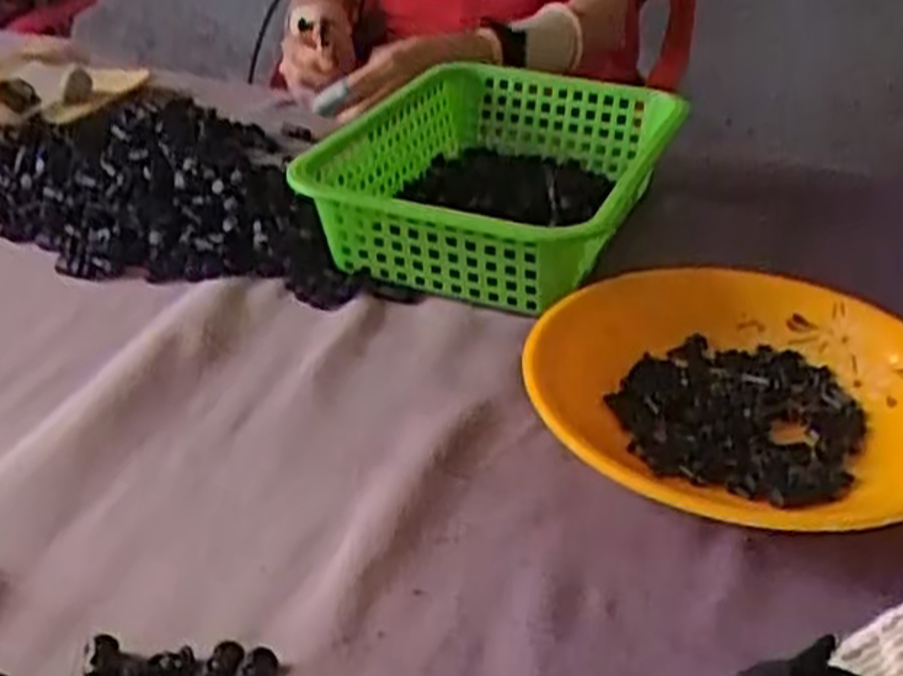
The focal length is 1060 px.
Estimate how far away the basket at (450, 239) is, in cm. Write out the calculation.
Edge pixels: (288, 165), (617, 230)
Actual span ≈ 24.9 cm
Span in the image = sqrt((617 - 288)^2 + (230 - 165)^2) = 335 px
Distance from the camera = focal length * actual span / span in the image = 1060 * 24.9 / 335 = 78.8 cm
